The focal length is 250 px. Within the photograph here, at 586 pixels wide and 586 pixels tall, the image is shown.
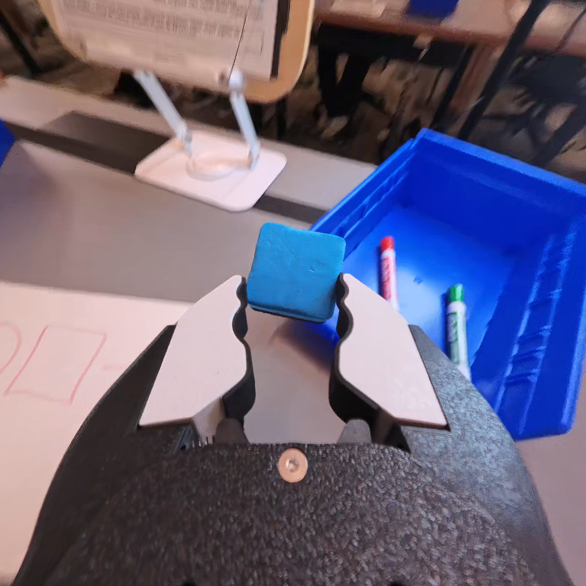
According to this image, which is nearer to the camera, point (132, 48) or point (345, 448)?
point (345, 448)

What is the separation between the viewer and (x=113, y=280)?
12.09 inches

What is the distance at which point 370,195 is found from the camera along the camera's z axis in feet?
0.94

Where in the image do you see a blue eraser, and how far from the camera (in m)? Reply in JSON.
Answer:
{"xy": [294, 269], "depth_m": 0.136}

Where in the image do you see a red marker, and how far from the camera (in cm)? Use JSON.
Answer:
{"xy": [387, 273], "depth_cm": 30.5}

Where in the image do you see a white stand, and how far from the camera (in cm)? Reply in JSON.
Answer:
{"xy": [215, 177], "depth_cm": 41.4}

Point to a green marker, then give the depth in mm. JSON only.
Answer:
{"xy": [456, 326], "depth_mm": 268}

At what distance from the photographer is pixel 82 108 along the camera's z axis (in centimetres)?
53.5

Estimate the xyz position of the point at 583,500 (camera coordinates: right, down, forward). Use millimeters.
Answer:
(244, 174, 206)

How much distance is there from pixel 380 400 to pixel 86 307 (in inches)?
13.50

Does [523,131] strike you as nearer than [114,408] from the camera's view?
No

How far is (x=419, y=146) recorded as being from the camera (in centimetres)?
33.1

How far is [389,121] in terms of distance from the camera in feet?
6.64

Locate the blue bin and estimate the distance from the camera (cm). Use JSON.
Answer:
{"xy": [475, 149], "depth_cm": 30.7}

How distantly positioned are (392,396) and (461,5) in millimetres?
1949

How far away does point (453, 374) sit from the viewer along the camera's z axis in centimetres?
7.3

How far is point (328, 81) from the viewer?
5.508 feet

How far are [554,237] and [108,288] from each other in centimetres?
54.1

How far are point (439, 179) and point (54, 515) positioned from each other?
0.44 meters

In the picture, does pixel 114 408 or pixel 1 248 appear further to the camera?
pixel 1 248

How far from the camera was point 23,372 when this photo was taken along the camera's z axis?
0.805ft

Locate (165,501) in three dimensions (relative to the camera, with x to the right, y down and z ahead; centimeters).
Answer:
(-2.3, 3.8, 4.5)
